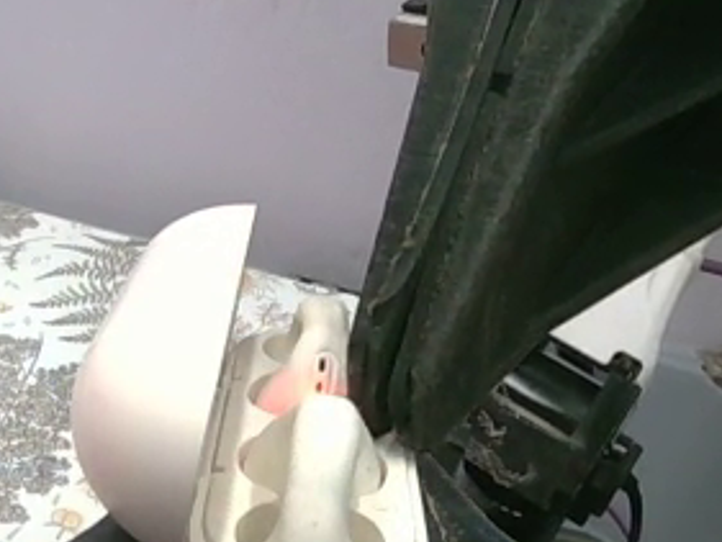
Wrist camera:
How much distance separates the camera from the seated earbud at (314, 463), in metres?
0.095 m
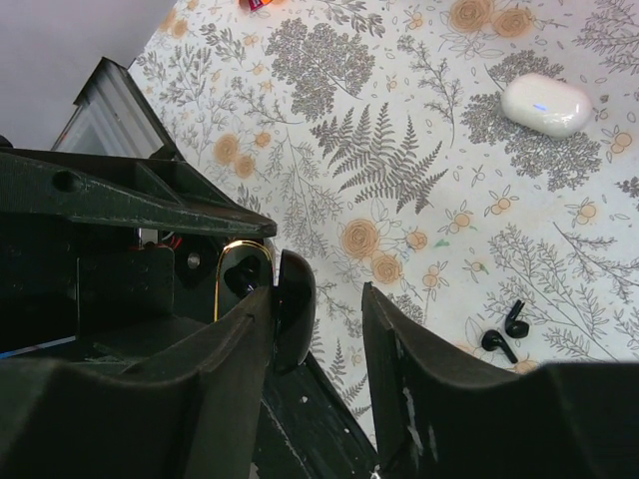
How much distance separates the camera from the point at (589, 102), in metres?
0.298 m
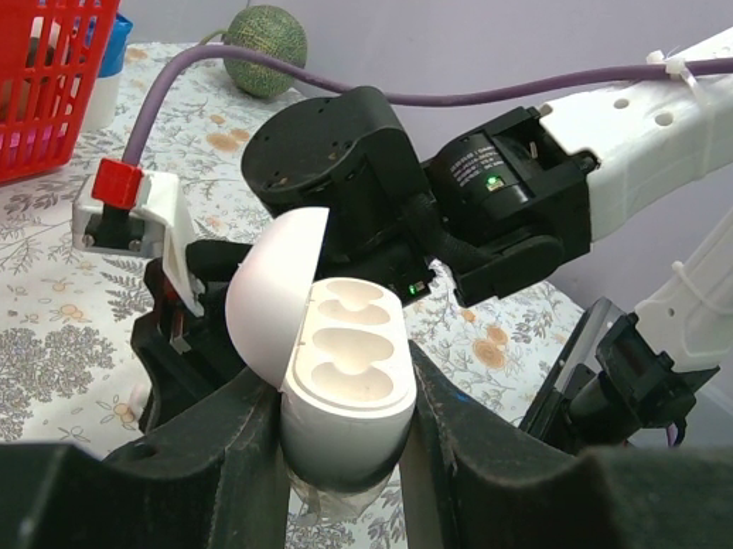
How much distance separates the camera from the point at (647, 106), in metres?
0.271 m
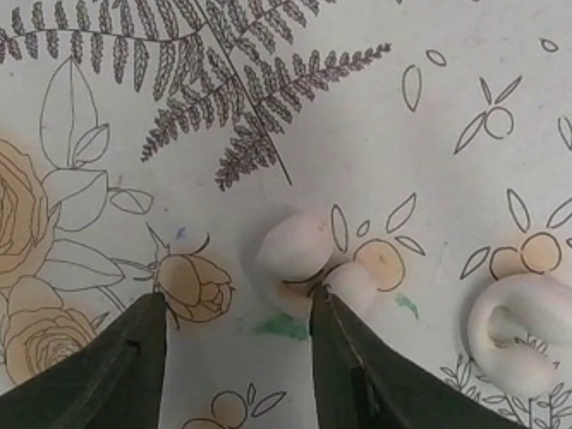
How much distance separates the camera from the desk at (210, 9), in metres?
0.151 m
